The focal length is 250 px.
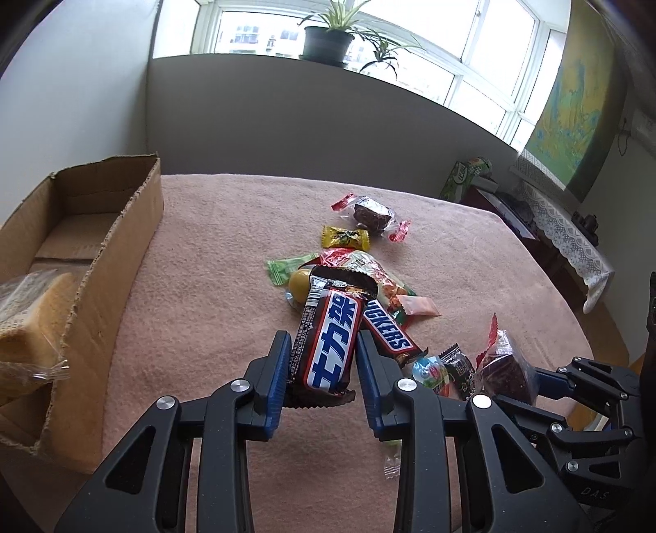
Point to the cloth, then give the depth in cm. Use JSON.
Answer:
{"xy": [212, 295], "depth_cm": 17.6}

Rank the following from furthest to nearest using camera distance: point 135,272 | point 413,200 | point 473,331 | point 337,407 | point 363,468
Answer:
point 413,200 > point 473,331 > point 135,272 > point 337,407 > point 363,468

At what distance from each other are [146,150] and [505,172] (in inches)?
58.91

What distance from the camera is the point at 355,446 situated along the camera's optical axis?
4.80 inches

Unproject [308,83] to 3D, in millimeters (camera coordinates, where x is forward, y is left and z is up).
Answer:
(566, 43, 531)

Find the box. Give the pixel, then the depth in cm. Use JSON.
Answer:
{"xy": [119, 261], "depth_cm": 12.6}

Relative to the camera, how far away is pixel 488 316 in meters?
0.231

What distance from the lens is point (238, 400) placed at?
69 mm

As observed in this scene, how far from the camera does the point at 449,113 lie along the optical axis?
70.1 cm

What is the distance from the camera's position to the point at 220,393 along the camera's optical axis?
7.1 cm

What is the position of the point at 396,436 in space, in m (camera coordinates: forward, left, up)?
(0.064, -0.023, -0.051)

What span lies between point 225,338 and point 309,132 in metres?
0.702

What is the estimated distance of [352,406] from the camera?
0.141 meters

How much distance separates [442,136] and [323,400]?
3.217 ft

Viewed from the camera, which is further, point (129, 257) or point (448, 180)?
point (448, 180)

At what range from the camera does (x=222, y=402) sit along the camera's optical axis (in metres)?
0.067

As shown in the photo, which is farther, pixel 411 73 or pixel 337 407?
pixel 411 73

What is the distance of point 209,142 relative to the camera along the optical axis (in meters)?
0.617

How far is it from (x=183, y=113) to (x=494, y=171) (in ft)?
4.171
